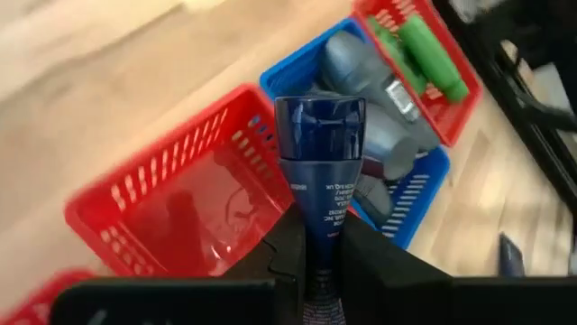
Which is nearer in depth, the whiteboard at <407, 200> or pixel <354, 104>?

No whiteboard visible

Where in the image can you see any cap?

<321, 122>

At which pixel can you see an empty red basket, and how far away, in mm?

<135, 184>, 151mm

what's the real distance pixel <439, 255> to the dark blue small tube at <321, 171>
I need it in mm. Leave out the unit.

288

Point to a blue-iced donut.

Not in view

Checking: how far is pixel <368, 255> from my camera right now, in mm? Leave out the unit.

68

